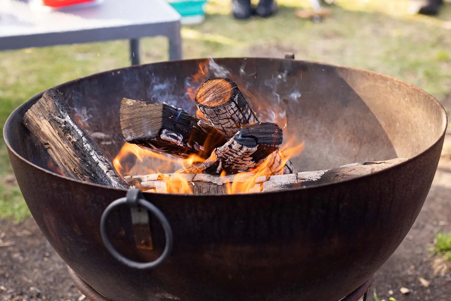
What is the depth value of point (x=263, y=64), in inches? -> Depth: 53.6 inches.
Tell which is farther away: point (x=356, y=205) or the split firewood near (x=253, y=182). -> The farther one is the split firewood near (x=253, y=182).
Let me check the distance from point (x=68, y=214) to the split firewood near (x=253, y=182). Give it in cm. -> Somewhere around 31.6 centimeters.
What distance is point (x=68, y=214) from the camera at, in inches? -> Depth: 37.4 inches.
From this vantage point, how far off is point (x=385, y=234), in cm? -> Point (x=385, y=234) sits about 98.2 centimeters away.
